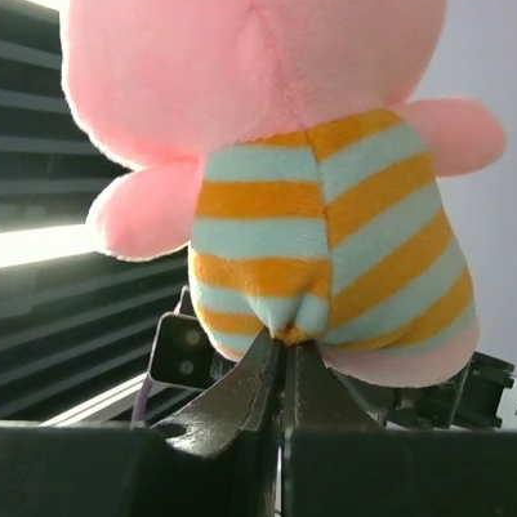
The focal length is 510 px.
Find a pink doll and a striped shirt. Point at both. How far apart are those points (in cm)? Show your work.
Pink doll: at (252, 88), depth ≈ 13.2 cm
Striped shirt: at (324, 243), depth ≈ 12.5 cm
Gap in the image plane ≈ 4.5 cm
Depth gap = 13.2 - 12.5 = 0.7 cm
Distance = √(gap in the image plane² + depth gap²) = √(4.5² + 0.7²) = 4.6 cm
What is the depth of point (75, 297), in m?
2.759
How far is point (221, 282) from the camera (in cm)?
14.2
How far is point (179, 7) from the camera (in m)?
0.131
